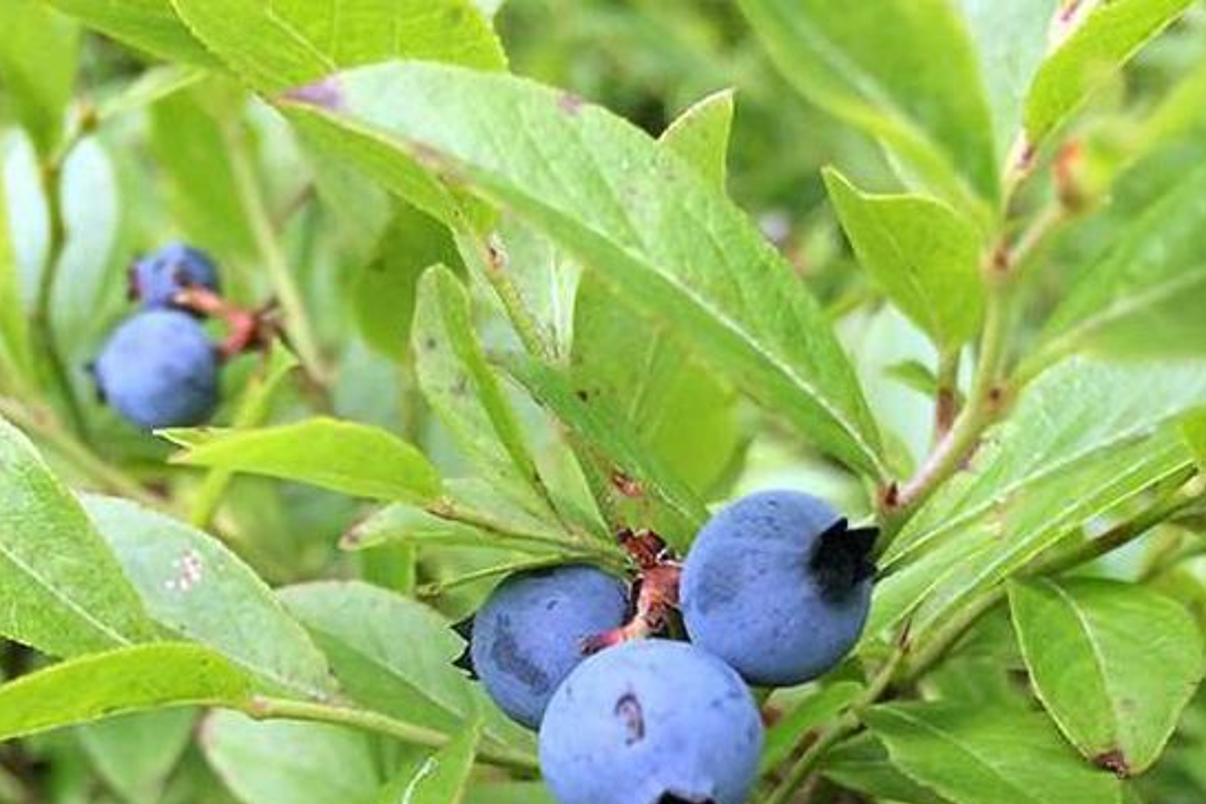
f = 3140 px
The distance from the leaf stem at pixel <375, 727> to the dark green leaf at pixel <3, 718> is 22 mm.
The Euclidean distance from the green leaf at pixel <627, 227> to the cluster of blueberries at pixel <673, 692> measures 18 mm.
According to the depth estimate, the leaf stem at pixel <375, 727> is 141 mm from the camera.
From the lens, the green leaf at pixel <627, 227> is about 121 mm away.
